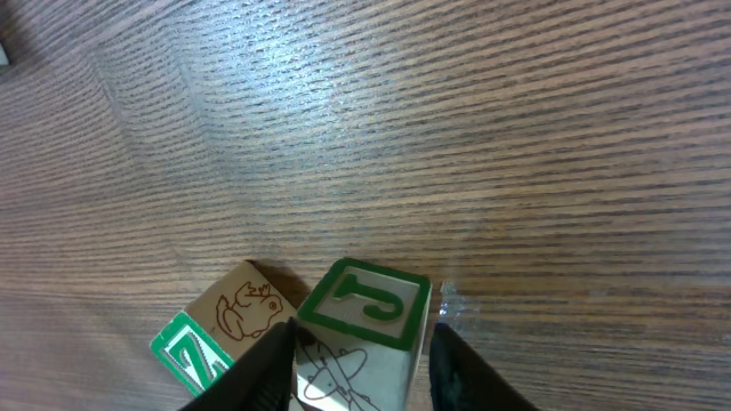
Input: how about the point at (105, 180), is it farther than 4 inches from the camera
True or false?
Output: True.
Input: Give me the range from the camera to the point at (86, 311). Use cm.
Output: Somewhere near 18.9 centimetres.
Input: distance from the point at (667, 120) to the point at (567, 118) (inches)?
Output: Around 0.7 inches.
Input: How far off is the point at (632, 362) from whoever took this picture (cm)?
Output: 9.6 centimetres.
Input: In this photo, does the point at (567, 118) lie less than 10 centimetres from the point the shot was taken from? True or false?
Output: True.
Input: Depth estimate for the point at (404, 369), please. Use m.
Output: About 0.085 metres.
